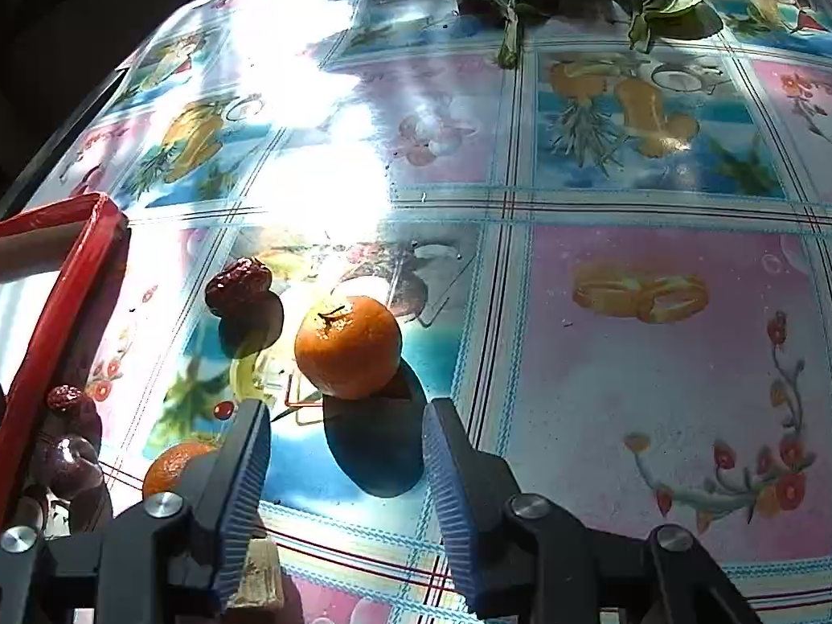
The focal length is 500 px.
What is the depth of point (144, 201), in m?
0.316
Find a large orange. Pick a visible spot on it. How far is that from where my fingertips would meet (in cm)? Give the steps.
Where the fingertips would meet: at (347, 426), depth ≈ 12.9 cm
Large orange: at (350, 338), depth ≈ 15.5 cm
Ahead = object depth - fingertip depth = 15.5 - 12.9 = 2.6 cm
Right of the fingertips ≈ 0.1 cm
Down from the fingertips ≈ -2.1 cm
Straight-line distance = √(ahead² + right² + down²) = √(2.6² + 0.1² + (-2.1)²) = 3.3 cm
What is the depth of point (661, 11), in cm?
24.1
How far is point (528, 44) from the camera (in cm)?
27.2
